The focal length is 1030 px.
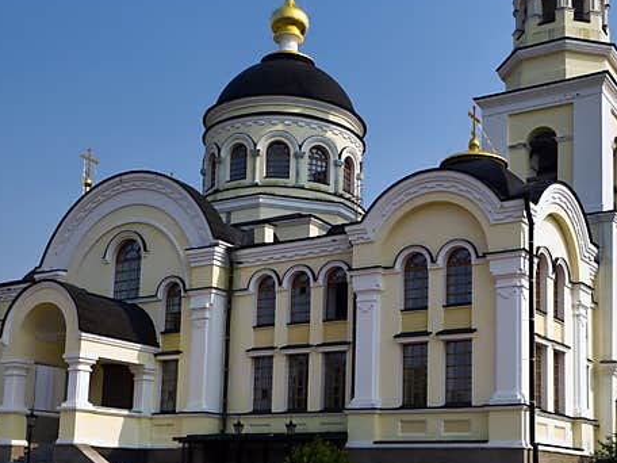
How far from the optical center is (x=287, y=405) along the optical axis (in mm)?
30180

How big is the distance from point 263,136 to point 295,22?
5.72 meters

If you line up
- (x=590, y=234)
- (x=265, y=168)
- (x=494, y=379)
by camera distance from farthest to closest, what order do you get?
(x=265, y=168) > (x=590, y=234) > (x=494, y=379)

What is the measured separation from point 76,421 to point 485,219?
12.9 meters

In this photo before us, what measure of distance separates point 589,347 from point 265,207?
1288 centimetres

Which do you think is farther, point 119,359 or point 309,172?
point 309,172

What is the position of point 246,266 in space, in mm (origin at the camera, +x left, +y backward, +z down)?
(1870, -31891, 1054)

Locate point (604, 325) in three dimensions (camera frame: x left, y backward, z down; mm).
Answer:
(-8725, -29943, 2785)

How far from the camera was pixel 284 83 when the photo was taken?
38.5 metres

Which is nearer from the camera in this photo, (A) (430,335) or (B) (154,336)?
(A) (430,335)

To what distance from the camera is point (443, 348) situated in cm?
2660

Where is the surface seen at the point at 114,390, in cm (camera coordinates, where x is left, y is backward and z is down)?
(611, -3333, 502)

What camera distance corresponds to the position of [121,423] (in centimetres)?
3141

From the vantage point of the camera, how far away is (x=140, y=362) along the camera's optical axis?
3192 cm

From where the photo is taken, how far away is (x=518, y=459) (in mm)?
24274

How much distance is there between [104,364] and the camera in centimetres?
3343

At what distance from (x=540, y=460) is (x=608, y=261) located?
24.7 ft

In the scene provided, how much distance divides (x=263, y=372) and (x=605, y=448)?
33.3 ft

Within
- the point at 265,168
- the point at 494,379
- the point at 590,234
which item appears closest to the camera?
the point at 494,379

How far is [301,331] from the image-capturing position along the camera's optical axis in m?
30.4

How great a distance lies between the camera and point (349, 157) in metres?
39.1

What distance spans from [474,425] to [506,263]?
4.12 meters

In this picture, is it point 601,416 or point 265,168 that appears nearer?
point 601,416
